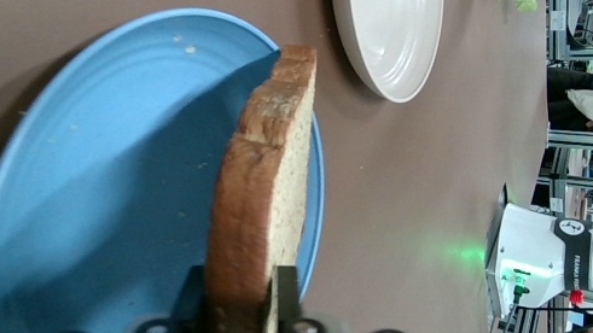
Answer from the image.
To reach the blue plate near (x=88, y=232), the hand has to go left.
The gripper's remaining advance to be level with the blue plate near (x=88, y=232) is 21 millimetres.
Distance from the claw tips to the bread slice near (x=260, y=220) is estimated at 49 millimetres.
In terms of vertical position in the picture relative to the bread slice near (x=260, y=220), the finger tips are further down.
